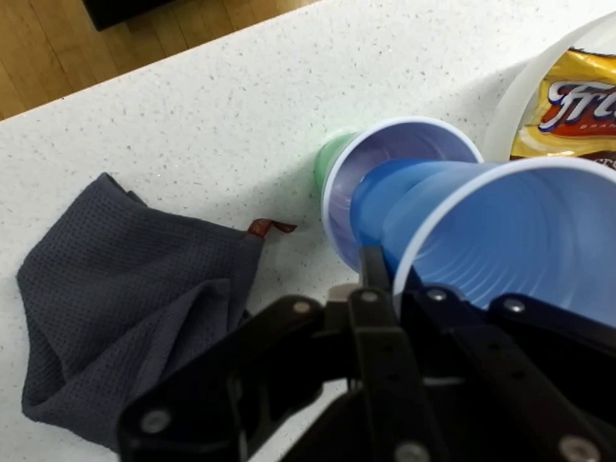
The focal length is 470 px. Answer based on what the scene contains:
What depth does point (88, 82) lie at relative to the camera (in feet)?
3.756

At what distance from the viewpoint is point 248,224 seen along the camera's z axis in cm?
36.7

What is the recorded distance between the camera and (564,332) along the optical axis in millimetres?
111

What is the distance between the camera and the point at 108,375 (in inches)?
13.08

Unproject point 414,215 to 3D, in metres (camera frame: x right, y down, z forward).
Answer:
(0.035, -0.005, 0.158)

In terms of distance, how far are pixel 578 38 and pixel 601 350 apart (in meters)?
0.247

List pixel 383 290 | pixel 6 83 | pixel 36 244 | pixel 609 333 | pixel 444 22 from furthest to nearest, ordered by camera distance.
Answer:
pixel 6 83 → pixel 444 22 → pixel 36 244 → pixel 383 290 → pixel 609 333

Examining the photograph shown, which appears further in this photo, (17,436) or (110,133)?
(17,436)

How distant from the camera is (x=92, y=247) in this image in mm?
321

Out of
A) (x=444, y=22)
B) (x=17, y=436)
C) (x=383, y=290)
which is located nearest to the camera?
(x=383, y=290)

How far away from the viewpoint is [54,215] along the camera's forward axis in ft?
1.122

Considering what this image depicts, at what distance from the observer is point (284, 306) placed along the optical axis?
0.400ft

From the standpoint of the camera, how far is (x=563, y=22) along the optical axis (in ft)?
1.207

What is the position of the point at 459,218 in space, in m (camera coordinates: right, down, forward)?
(0.078, -0.006, 0.243)

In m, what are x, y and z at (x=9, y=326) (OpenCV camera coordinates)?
(-0.231, 0.074, 0.358)

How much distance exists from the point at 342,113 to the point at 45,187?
0.225m

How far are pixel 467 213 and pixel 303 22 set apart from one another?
18.9 centimetres

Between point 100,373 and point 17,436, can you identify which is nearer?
point 100,373

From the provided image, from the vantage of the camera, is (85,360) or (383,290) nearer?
(383,290)

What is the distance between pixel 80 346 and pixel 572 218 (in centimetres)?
31.3

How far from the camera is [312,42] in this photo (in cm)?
33.9

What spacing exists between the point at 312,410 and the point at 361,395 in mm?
38

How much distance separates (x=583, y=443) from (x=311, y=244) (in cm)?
31.1
